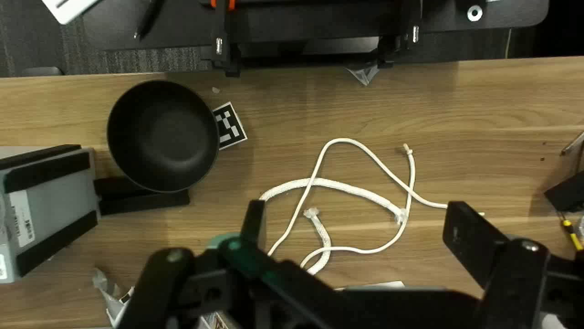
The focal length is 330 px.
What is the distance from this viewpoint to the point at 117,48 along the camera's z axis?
1.501 ft

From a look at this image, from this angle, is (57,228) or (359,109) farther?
(359,109)

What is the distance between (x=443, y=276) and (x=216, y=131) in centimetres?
51.1

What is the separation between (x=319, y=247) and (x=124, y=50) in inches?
17.90

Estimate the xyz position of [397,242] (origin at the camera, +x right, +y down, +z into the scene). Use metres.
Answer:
(0.197, 0.145, 0.635)

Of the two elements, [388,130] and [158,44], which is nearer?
[158,44]

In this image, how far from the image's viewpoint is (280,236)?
62.5 centimetres

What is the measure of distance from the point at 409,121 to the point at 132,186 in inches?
19.69

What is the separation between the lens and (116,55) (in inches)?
49.41

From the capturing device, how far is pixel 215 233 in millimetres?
621

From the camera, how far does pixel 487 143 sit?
1.974 ft

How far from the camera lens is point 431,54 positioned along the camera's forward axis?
1276 mm

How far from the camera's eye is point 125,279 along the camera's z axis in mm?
635

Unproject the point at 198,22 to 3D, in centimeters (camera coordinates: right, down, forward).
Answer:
(-12.8, -19.5, 45.2)

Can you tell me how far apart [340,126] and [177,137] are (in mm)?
283

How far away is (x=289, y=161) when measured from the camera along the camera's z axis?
0.60 metres

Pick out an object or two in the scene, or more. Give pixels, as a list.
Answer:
- ropes (340,185)

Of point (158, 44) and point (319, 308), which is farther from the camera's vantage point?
point (158, 44)
